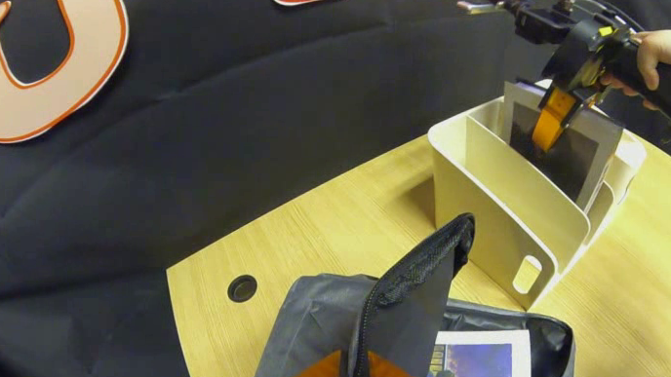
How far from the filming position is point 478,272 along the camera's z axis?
0.42 m

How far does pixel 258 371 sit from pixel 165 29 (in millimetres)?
498

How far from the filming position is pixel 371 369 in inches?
4.19

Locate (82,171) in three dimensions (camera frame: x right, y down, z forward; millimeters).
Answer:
(-345, -43, 324)

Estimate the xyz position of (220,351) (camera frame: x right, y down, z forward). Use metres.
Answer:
(-0.183, 0.279, 0.398)

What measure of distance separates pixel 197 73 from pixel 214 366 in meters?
0.47

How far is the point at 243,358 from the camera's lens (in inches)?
15.10

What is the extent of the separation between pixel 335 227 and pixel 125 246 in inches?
15.00

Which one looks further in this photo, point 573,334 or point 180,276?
point 180,276

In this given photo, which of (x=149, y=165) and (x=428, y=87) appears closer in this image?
(x=149, y=165)

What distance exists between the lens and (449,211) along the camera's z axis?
440 mm

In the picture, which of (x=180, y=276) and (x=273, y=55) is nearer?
(x=273, y=55)

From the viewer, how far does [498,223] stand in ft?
1.11

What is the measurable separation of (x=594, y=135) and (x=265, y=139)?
45.5cm

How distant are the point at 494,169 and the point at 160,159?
48.3 cm

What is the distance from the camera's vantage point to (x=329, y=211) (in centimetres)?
58.1

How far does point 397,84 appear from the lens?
54.1 centimetres

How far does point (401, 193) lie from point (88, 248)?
57.8 cm

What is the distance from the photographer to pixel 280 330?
0.38 m

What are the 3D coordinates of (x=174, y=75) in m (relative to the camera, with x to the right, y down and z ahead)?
(-0.199, -0.168, 0.330)

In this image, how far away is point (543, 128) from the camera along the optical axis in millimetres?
306

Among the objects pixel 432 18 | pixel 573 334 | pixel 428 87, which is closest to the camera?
pixel 573 334

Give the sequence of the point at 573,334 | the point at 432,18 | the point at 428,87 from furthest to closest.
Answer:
1. the point at 428,87
2. the point at 432,18
3. the point at 573,334
